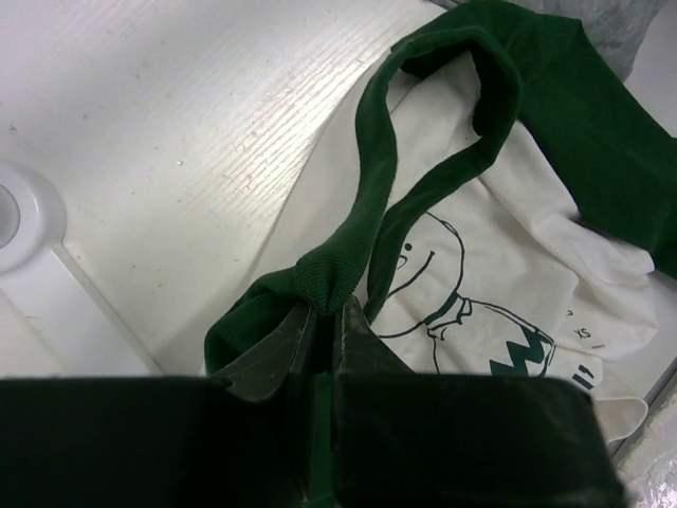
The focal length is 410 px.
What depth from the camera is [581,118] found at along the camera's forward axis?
0.880 feet

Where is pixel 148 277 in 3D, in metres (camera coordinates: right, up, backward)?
(-0.109, -0.010, -0.232)

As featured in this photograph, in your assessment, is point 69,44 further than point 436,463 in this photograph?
Yes

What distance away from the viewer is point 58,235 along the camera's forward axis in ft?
0.693

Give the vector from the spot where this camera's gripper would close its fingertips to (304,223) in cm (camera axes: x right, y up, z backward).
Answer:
(-1.7, 3.8, -10.4)

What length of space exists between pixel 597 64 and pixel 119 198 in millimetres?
309

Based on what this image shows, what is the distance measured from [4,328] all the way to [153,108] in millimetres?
140

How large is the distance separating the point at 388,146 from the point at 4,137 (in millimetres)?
194

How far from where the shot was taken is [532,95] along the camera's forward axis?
0.846 feet

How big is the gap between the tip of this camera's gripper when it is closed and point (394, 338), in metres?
0.119

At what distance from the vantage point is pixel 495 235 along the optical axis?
26.6 cm

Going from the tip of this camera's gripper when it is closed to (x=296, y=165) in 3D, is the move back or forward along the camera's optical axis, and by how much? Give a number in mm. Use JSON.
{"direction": "forward", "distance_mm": 100}

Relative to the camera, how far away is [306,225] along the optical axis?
25.4 cm

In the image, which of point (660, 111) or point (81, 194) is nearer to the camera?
point (81, 194)

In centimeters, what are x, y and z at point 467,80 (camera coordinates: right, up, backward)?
(7.6, 10.8, -24.7)

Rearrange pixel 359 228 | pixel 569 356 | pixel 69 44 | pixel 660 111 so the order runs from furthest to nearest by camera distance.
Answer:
pixel 660 111 → pixel 569 356 → pixel 69 44 → pixel 359 228

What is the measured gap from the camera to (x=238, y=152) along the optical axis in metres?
0.239

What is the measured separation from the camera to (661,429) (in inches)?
13.76

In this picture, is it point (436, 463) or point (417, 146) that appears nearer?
point (436, 463)

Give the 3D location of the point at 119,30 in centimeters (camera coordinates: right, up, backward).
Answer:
(-11.8, 12.2, -21.7)

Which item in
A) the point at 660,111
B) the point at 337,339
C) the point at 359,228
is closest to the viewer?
the point at 337,339

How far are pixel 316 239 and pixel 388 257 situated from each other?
0.050m

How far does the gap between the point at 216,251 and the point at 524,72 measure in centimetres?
21.4

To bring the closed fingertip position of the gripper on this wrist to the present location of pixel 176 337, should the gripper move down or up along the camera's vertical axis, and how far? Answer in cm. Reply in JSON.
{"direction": "down", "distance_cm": 2.8}

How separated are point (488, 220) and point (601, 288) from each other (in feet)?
0.288

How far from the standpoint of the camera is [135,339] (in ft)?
0.762

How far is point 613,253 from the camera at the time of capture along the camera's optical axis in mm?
275
